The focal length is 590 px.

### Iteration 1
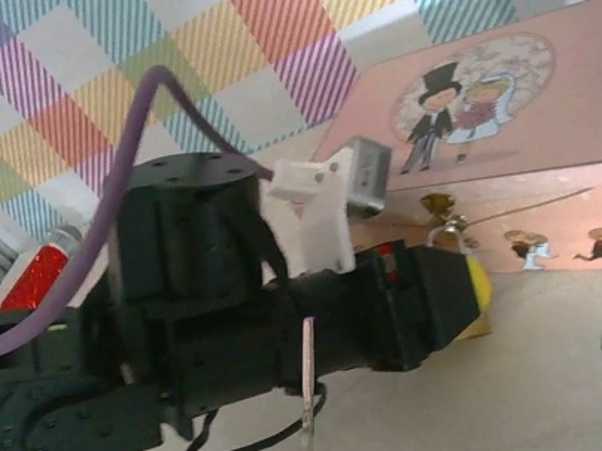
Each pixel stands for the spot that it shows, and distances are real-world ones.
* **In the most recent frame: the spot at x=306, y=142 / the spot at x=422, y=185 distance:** 353mm
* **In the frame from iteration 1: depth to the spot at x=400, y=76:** 486mm

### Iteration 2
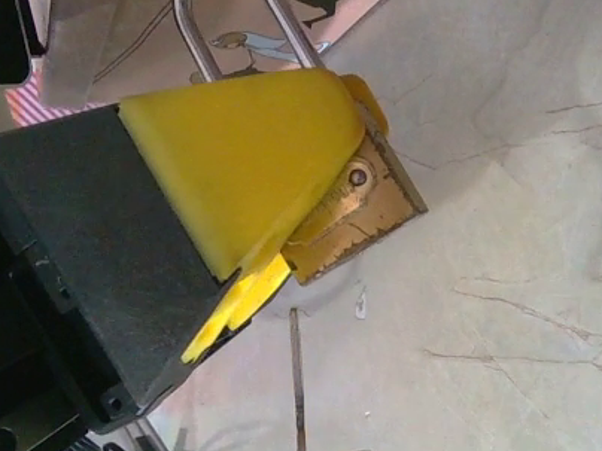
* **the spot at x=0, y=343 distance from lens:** 117mm
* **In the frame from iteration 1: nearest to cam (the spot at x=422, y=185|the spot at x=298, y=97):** the spot at x=422, y=185

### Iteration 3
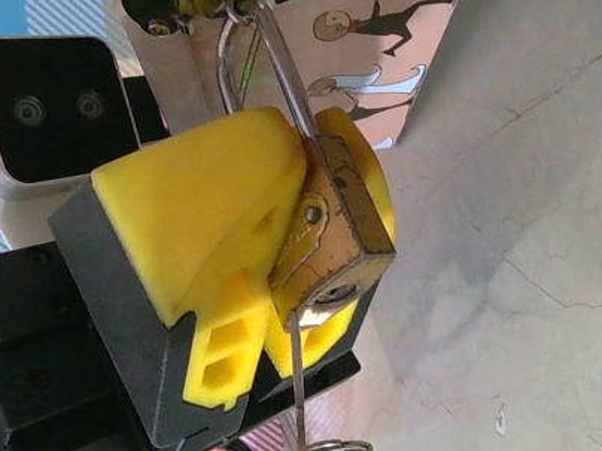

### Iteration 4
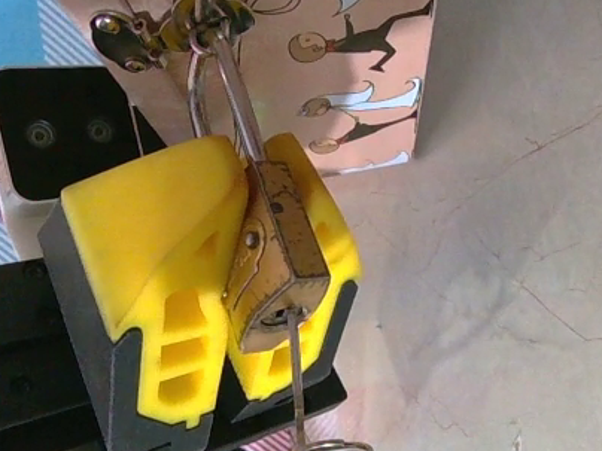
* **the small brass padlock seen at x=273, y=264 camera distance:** 100mm
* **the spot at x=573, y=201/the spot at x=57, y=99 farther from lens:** the spot at x=57, y=99
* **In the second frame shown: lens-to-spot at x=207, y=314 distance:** 104mm
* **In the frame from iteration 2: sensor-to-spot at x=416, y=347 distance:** 163mm
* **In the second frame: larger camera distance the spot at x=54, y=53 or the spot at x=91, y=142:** the spot at x=54, y=53
